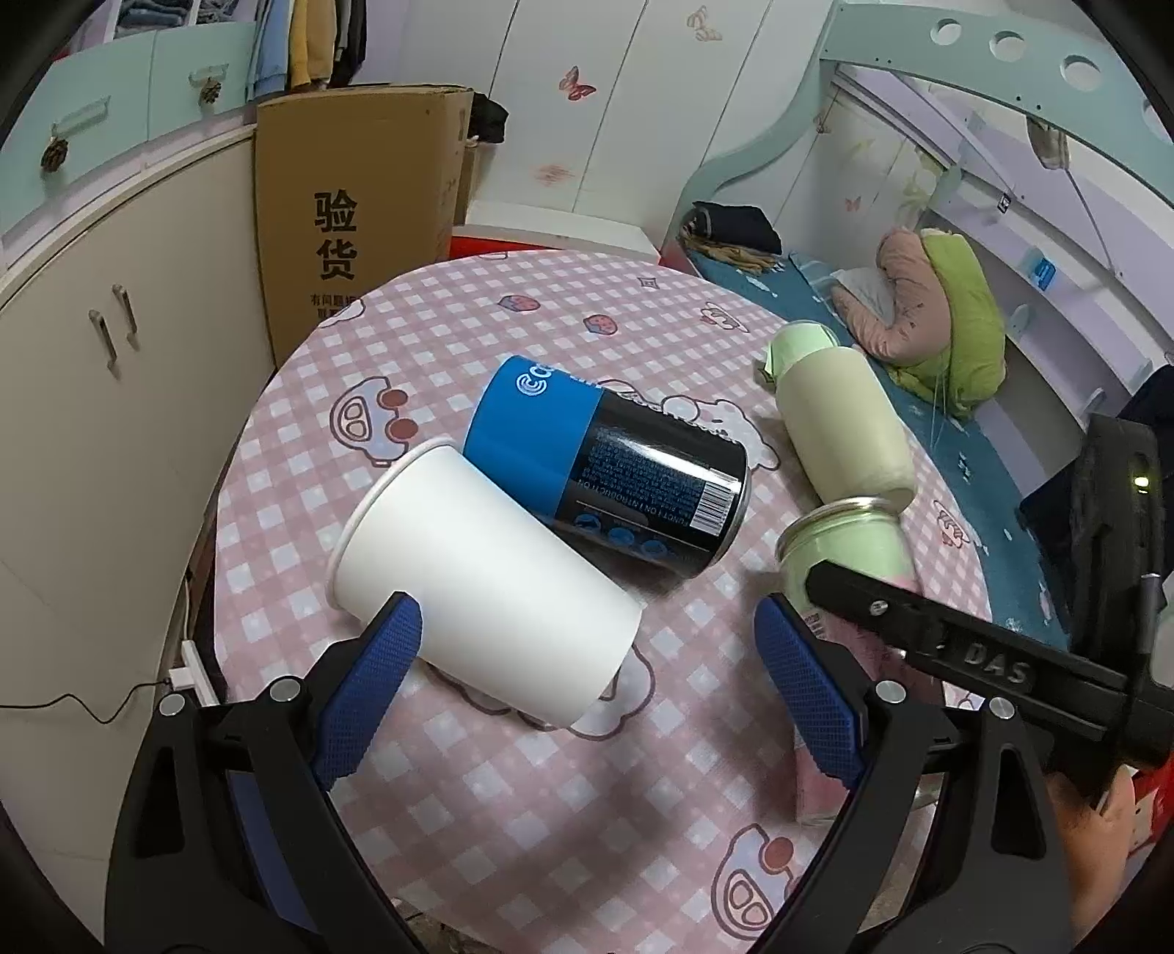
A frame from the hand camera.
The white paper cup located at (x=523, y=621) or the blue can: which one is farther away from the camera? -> blue can
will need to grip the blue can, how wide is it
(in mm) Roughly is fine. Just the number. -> 56
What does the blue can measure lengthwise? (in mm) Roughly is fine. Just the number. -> 106
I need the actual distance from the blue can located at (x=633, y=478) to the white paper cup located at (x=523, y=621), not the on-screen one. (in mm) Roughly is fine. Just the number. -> 67
